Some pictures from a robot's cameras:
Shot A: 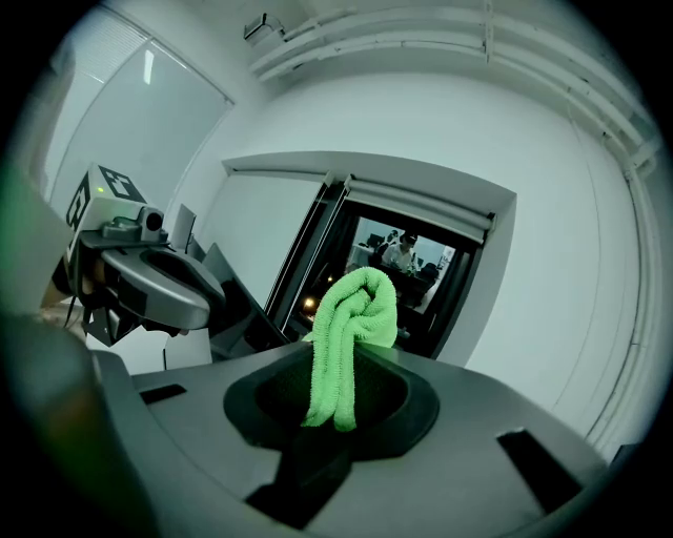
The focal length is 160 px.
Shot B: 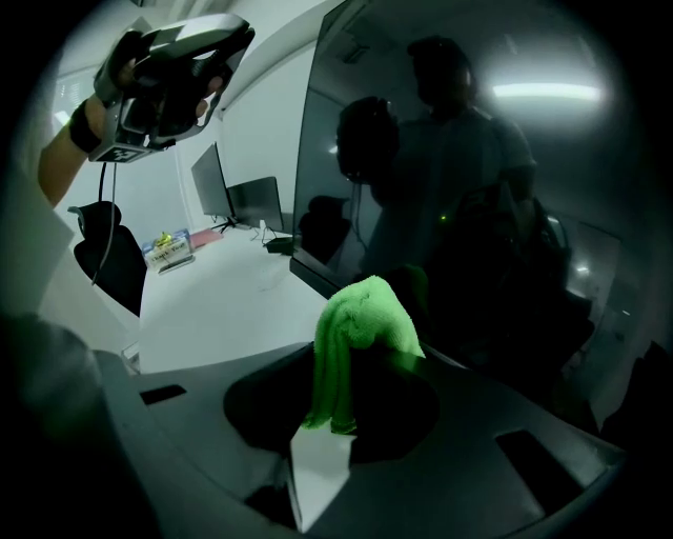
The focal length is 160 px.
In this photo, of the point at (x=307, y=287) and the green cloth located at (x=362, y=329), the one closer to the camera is the green cloth located at (x=362, y=329).
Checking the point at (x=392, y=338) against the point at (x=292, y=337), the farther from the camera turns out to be the point at (x=292, y=337).
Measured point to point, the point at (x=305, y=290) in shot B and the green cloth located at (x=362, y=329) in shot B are 27.5 cm apart.
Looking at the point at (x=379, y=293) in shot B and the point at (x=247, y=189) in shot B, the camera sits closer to the point at (x=379, y=293) in shot B.
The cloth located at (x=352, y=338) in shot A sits 8.9 cm from the camera.
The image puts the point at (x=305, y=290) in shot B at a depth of 35.0 cm.
